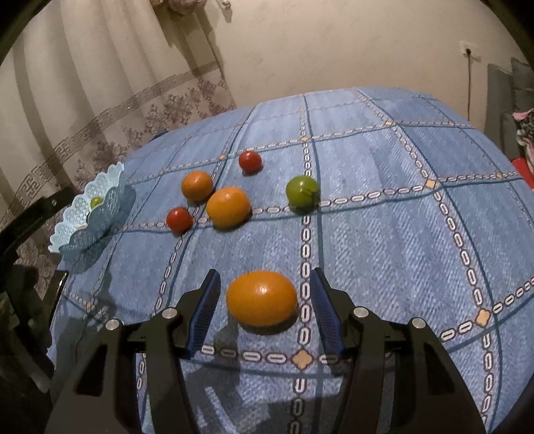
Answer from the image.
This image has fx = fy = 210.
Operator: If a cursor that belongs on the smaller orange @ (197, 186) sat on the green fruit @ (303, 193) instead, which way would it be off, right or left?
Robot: Right.
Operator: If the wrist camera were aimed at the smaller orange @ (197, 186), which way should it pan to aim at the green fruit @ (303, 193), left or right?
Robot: Right.
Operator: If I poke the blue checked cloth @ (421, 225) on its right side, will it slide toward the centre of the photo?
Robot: Yes.
